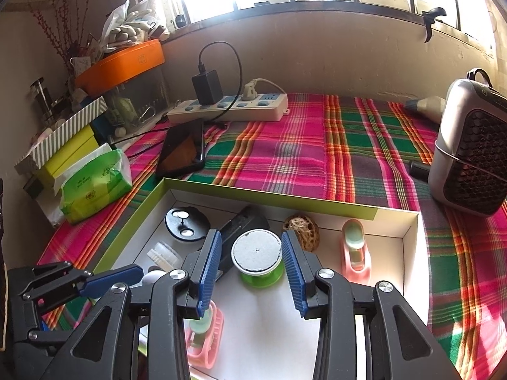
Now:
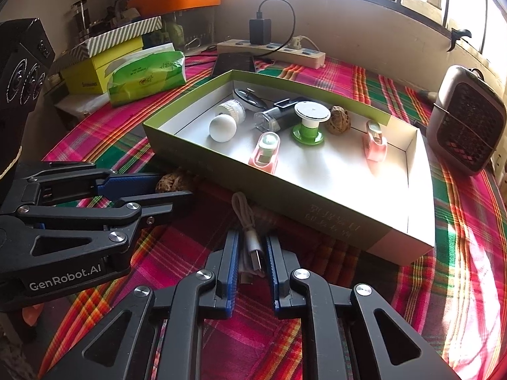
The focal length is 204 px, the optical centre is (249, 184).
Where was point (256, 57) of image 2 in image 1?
[208, 123]
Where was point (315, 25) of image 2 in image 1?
[270, 58]
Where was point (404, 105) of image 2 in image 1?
[393, 137]
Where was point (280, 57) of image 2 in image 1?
[235, 116]
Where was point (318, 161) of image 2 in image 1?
[275, 311]
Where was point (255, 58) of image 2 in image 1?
[208, 124]
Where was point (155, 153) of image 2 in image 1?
hidden
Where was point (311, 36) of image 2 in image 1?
[268, 73]
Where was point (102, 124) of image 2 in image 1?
[66, 248]
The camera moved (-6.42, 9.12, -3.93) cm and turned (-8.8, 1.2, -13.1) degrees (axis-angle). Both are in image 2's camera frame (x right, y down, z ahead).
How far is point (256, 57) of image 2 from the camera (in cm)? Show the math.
Match in image 1: (208, 123)
Lens distortion: too large to triangulate
Depth by eye ≈ 38.2 cm
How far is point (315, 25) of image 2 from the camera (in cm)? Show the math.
Match in image 1: (270, 58)
Lens distortion: too large to triangulate
Depth by eye ≈ 39.5 cm
